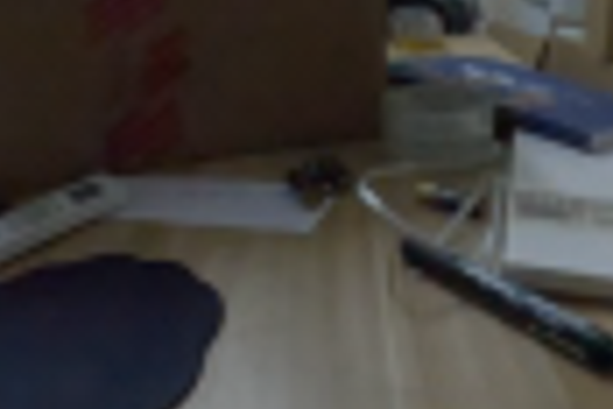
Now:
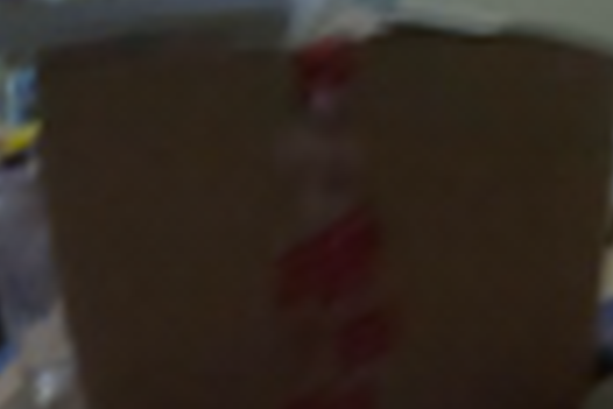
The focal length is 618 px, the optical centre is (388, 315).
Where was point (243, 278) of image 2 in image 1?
[64, 25]
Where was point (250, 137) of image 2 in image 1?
out of view
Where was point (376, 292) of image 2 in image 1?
[170, 20]
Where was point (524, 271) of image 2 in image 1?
out of view
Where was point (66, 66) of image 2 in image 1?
out of view
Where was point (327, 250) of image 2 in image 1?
out of view
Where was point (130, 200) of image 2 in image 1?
out of view
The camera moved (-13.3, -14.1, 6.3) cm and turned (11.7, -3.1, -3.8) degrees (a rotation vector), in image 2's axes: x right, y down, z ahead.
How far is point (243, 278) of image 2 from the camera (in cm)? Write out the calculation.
Match in image 1: (64, 25)
Lens distortion: too large to triangulate
Depth by eye: about 41.1 cm
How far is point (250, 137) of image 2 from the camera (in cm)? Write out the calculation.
Match in image 1: out of view, so can't triangulate
Depth by eye: about 37.4 cm
